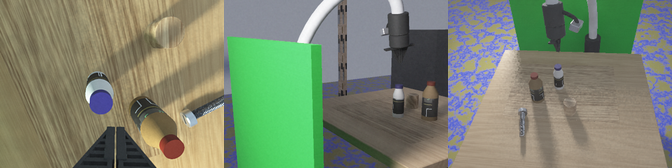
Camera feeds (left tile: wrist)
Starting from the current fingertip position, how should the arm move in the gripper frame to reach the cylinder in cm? Right: 8 centimetres, then up: 6 centimetres, then forward: 17 centimetres
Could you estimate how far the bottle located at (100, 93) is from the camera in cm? About 19 centimetres
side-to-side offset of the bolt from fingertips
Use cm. Right: 18 centimetres
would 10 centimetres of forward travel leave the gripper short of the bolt Yes
